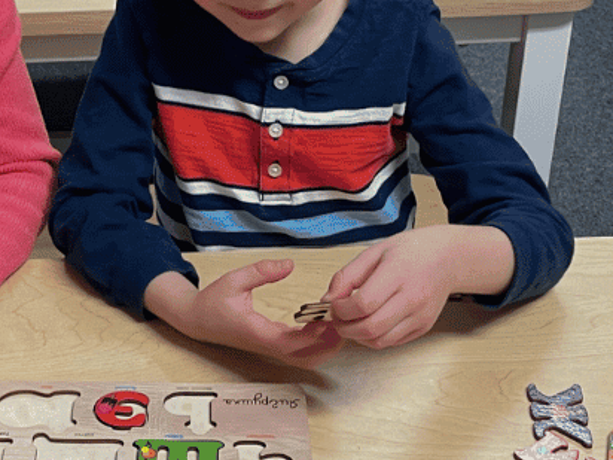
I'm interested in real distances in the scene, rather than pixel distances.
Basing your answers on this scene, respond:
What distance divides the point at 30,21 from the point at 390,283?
2.06ft

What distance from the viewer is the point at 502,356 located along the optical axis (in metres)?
0.76

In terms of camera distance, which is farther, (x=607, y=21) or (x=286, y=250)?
(x=607, y=21)

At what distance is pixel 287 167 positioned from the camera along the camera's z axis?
3.14ft

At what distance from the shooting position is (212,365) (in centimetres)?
74

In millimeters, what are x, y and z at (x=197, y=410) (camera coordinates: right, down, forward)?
(-64, 105, 692)

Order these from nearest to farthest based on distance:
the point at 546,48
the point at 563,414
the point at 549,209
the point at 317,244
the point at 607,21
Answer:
1. the point at 563,414
2. the point at 549,209
3. the point at 317,244
4. the point at 546,48
5. the point at 607,21

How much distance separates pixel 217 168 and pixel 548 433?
384 mm

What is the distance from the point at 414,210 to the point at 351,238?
0.29 ft

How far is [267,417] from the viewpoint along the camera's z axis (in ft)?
2.25

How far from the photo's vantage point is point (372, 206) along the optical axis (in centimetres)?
101

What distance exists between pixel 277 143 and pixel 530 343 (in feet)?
0.89

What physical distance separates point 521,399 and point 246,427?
0.16 metres

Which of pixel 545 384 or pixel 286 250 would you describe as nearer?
pixel 545 384

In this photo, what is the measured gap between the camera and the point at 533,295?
2.65ft

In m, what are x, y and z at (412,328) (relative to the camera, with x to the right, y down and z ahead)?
(0.06, 0.06, 0.73)

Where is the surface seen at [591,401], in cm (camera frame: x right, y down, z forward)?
(16, 10, 72)

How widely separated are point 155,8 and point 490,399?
1.35ft

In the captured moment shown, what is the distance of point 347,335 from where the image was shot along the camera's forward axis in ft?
2.32

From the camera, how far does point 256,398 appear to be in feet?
2.30

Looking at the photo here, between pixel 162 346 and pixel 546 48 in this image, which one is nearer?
pixel 162 346

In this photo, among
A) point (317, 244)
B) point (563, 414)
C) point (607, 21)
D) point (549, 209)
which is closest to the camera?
point (563, 414)

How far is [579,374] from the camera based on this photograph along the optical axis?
75 centimetres
